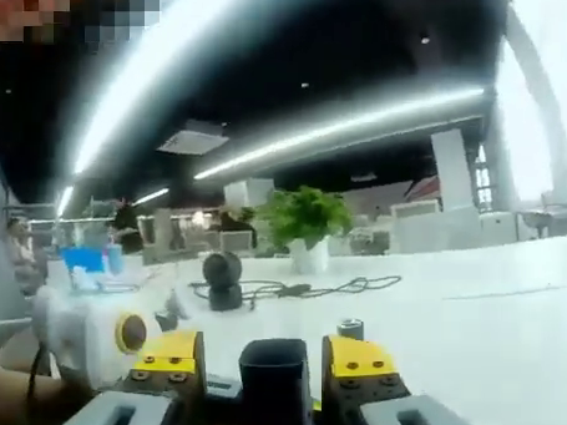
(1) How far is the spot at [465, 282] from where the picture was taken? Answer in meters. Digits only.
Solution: 0.486
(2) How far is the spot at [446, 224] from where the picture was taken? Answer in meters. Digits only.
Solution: 1.382
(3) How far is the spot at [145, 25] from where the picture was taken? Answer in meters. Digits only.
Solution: 1.570
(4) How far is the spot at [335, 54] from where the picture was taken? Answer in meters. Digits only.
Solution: 2.343
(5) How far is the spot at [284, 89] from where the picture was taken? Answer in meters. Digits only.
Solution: 2.919
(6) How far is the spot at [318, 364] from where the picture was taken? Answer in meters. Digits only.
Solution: 0.299
